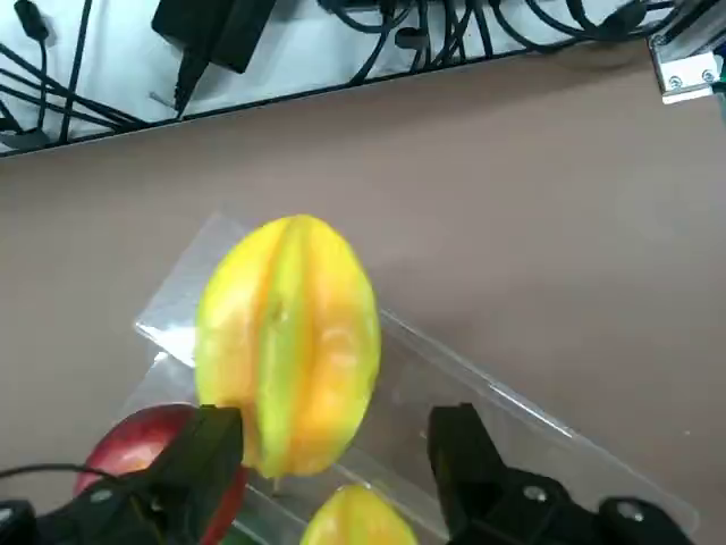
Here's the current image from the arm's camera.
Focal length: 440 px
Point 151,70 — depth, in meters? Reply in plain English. Roughly 0.386 m.
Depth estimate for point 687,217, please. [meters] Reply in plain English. That's 0.384 m.
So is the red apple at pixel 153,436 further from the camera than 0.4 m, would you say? no
